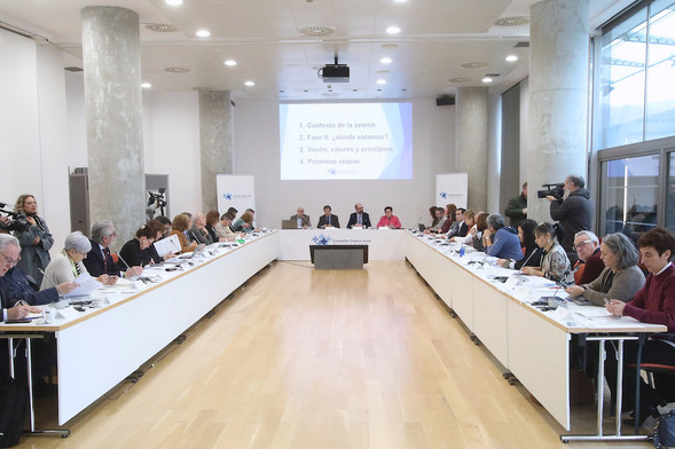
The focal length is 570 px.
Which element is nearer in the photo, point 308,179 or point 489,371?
point 489,371

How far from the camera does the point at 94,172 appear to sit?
690 cm

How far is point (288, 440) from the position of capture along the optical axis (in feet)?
10.6

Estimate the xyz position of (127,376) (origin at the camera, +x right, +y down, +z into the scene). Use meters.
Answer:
(-1.56, 1.13, 4.14)

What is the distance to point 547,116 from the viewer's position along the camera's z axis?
23.3 feet

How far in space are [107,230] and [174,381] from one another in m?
1.60

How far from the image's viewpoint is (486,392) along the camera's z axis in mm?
4071

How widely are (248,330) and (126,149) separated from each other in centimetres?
286

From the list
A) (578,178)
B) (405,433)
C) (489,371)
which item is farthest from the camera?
(578,178)

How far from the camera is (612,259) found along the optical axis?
3.66m

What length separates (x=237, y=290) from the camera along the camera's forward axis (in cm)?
829

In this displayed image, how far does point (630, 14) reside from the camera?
7.79 metres

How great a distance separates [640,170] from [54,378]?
24.3ft

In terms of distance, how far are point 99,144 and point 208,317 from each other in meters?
2.54

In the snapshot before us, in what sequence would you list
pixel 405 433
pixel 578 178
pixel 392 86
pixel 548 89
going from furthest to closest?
1. pixel 392 86
2. pixel 548 89
3. pixel 578 178
4. pixel 405 433

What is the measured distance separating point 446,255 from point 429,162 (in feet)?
28.4

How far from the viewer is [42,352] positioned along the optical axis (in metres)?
3.42

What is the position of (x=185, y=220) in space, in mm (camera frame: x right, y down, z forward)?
(-2034, -53, 7474)

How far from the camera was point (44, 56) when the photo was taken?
28.8 feet

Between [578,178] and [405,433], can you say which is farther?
[578,178]

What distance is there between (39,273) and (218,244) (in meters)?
3.43

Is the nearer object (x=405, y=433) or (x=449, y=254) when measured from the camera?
(x=405, y=433)

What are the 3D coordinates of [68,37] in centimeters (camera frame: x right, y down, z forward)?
(-414, -288, 855)
